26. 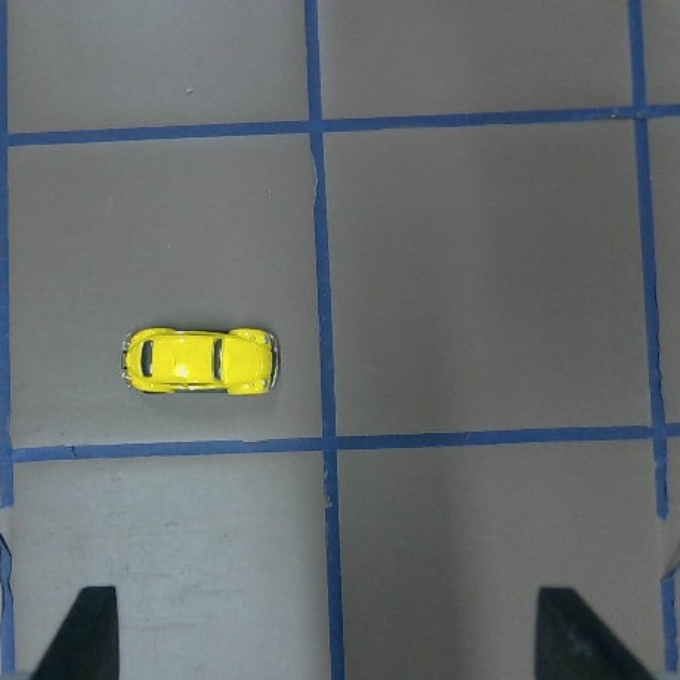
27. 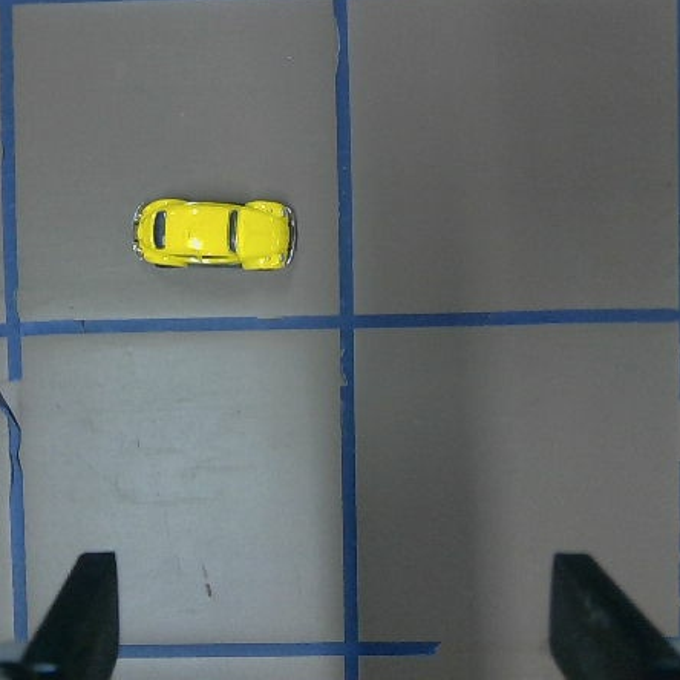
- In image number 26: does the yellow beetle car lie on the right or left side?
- Left
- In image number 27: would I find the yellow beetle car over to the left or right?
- Left
